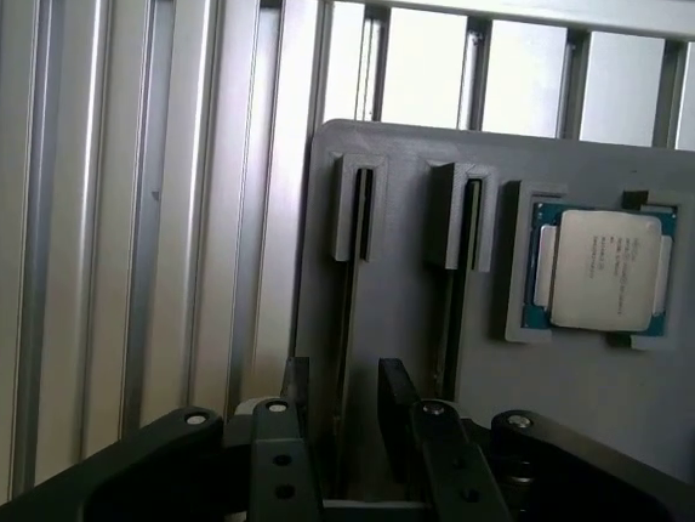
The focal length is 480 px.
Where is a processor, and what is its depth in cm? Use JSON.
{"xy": [599, 270], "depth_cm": 16.8}
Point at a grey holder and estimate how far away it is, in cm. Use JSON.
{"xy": [404, 304], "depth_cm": 18.0}
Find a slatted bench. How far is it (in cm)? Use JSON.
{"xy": [101, 242], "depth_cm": 18.1}
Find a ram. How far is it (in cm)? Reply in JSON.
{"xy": [347, 290], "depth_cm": 16.7}
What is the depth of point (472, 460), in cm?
8.3
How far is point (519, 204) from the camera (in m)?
0.168
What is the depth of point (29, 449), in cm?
18.4
